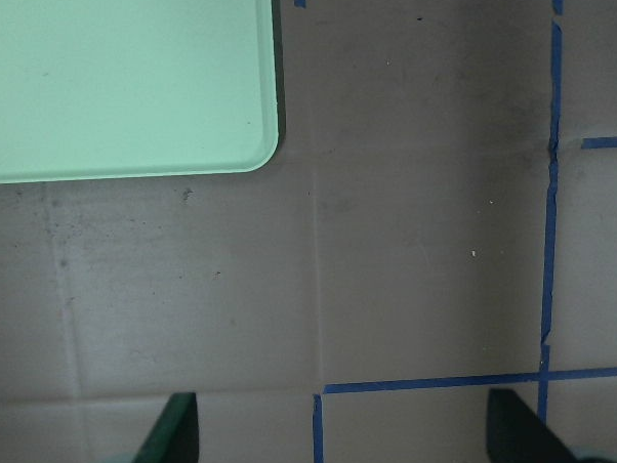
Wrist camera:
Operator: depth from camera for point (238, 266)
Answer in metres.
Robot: 0.465m.
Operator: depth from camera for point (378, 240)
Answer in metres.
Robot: 0.467m.
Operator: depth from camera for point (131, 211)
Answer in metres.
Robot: 0.451m.
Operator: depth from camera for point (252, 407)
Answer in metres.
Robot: 0.492m.
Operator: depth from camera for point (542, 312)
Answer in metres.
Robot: 0.488m.
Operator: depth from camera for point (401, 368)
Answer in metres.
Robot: 0.492m.
